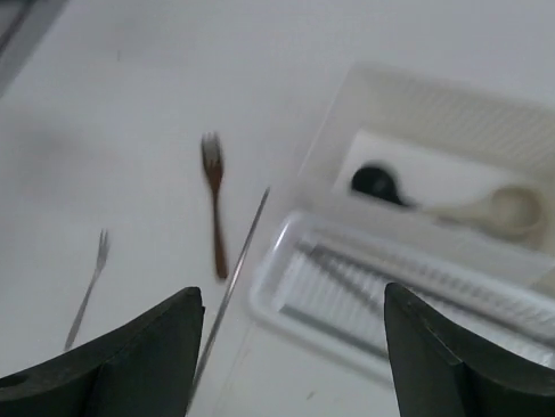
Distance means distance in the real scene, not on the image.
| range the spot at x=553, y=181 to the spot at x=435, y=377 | 36.9 cm |
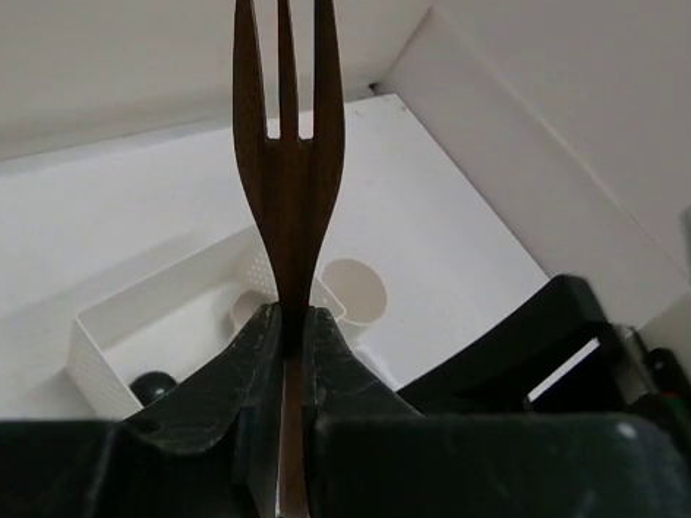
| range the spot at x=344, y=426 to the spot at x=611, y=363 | 18.0 cm |
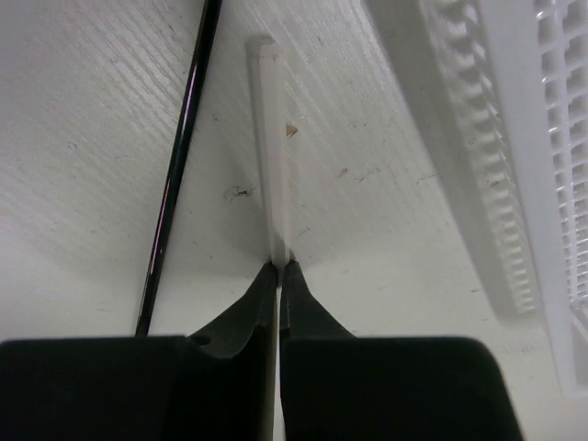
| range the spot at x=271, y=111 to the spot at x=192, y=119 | 2.2 cm |
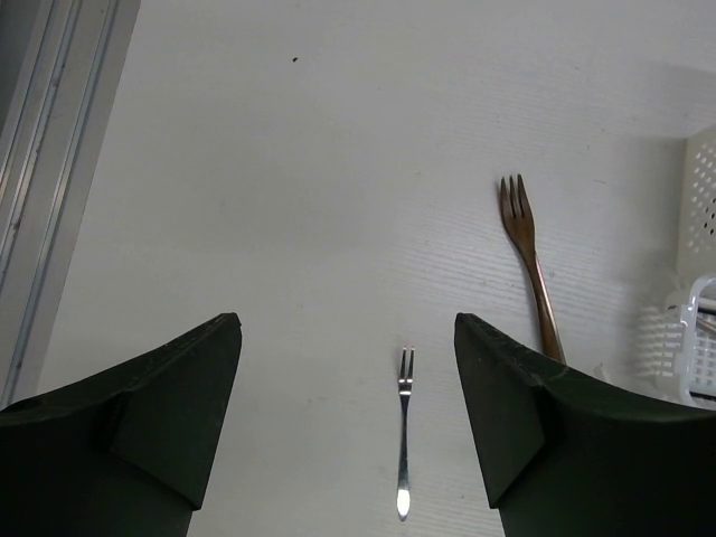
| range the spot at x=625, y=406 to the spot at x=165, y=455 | 9.0 cm |
